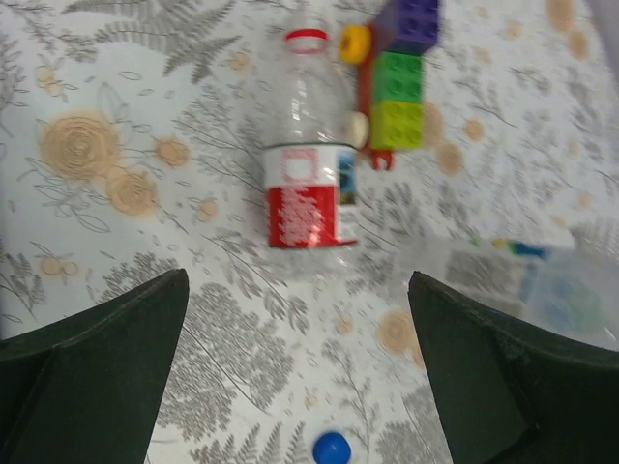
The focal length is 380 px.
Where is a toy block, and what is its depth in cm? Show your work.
Location: (397, 123)
Endpoints: (370, 124), (422, 124)
Apparent size = 422 - 370 = 52 px
True size: about 3.6 cm
Distance from the camera = focal length * true size / apparent size = 380 * 3.6 / 52 = 26.3 cm
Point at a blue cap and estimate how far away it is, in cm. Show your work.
Location: (332, 449)
Endpoints: (313, 447), (349, 447)
Apparent size = 349 - 313 = 36 px
True size: about 3.0 cm
Distance from the camera = focal length * true size / apparent size = 380 * 3.0 / 36 = 31.7 cm
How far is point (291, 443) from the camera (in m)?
0.304
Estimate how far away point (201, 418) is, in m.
0.278
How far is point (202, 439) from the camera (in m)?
0.280
